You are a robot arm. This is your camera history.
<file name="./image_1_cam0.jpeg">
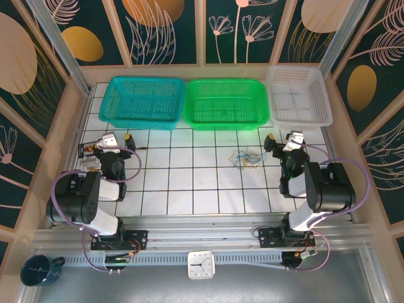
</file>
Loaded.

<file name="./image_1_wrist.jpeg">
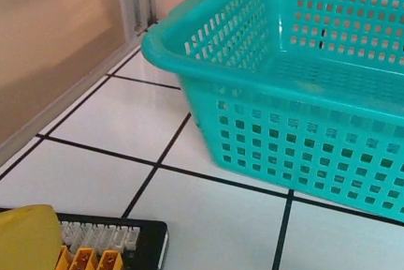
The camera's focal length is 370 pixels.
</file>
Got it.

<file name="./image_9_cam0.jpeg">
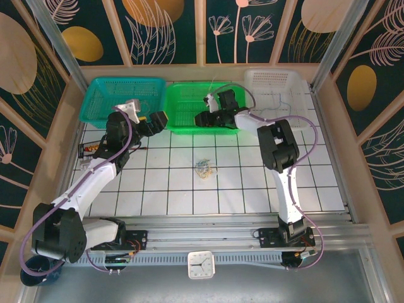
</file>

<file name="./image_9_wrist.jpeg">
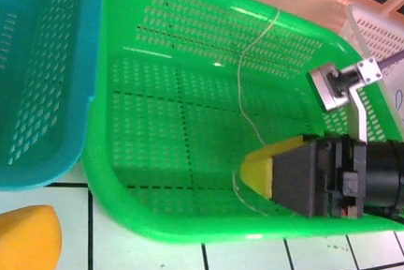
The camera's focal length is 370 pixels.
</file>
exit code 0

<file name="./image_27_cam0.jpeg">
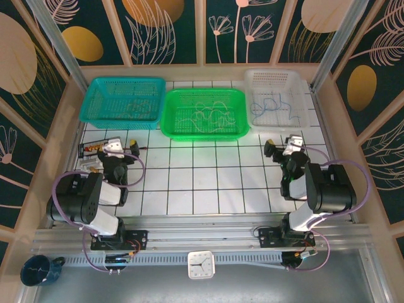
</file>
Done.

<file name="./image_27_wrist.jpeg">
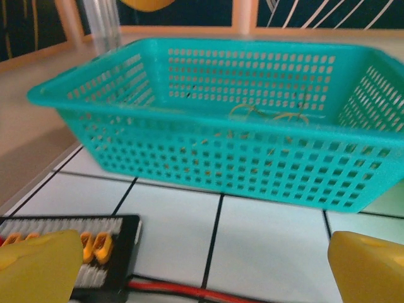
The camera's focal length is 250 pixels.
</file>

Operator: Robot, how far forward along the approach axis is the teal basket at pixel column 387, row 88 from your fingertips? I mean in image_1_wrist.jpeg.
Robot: Approx. 10.3 inches.
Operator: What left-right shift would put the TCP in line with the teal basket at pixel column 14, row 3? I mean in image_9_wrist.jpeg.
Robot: 8.7 inches to the left.
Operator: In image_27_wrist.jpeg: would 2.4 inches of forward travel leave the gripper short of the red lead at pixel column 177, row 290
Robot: No.
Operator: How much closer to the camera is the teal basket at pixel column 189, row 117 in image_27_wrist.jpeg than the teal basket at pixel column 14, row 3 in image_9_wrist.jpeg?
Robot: 7.2 inches.
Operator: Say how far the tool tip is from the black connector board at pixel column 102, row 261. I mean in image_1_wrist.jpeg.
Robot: Approx. 4.9 inches.
